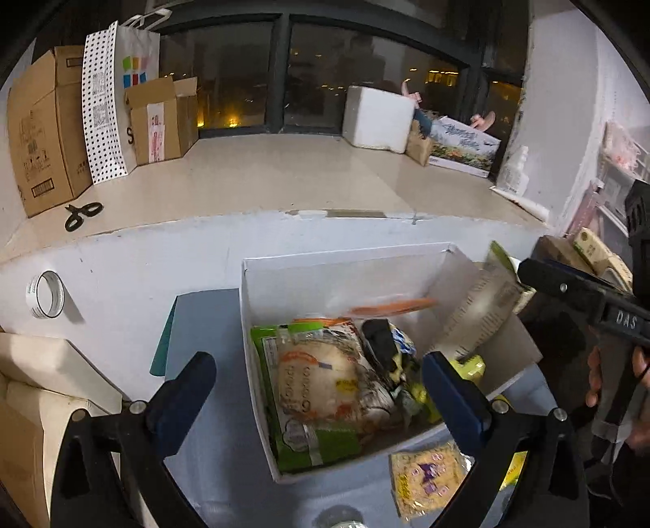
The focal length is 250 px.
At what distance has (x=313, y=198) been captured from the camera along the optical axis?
1.134ft

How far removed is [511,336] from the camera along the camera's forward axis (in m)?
0.225

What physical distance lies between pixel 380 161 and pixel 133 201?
20.67 inches

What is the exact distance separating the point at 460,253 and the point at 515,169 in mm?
548

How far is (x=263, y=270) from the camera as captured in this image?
0.855ft

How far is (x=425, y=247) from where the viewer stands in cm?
30.7

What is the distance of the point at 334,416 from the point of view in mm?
194

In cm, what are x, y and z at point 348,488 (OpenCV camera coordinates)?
(2.8, 21.1, 18.8)

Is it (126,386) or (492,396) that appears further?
(126,386)

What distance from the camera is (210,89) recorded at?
0.539 meters

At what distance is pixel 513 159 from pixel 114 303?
1065mm

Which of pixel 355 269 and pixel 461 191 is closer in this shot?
pixel 355 269

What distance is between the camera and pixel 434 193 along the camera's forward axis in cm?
43.2

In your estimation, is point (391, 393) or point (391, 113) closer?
point (391, 393)

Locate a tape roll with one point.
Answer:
(45, 301)

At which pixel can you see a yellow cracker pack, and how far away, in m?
(427,483), 0.177 m

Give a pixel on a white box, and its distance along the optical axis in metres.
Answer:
(309, 267), 0.274 metres

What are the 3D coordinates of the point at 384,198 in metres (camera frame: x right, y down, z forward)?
(0.104, -0.134, 0.378)

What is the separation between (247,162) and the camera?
44.6 cm

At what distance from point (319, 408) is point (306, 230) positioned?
0.223 m
